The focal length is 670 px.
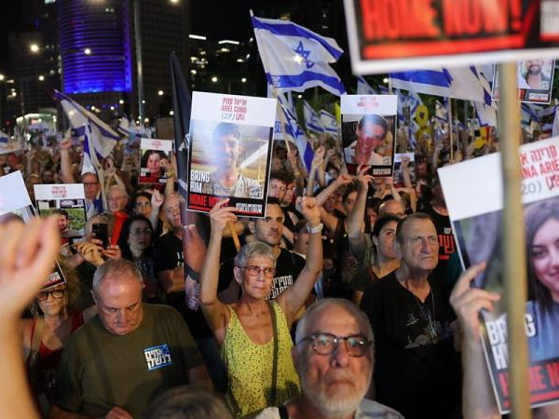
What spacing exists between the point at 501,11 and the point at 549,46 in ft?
0.42

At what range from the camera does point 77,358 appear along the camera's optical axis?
12.1 ft

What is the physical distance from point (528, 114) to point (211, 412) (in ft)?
57.5

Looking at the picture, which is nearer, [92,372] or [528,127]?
[92,372]

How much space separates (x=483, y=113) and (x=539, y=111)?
23.5 feet

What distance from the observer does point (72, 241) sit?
6.40 m

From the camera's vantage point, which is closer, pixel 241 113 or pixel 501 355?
pixel 501 355

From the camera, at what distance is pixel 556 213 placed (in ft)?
7.41

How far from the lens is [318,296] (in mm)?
5621

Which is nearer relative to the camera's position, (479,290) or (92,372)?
(479,290)

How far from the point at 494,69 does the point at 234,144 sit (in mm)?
5102

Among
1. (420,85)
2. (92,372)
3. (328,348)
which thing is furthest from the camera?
(420,85)

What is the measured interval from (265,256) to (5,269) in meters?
2.66

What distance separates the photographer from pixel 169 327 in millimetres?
3893

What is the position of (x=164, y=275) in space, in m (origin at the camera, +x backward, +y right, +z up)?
(-5.76, -0.99, -0.56)

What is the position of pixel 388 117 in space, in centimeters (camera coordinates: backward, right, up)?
(-797, 131, 110)

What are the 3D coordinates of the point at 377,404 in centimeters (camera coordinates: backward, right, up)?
(-294, 43, -86)

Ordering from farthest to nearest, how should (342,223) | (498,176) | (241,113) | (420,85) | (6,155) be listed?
(6,155)
(420,85)
(342,223)
(241,113)
(498,176)

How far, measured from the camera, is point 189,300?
198 inches

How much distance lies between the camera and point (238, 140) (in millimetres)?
4798

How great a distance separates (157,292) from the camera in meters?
5.69

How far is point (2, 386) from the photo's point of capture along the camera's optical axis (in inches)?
58.6

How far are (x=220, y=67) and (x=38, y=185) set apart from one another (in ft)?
172
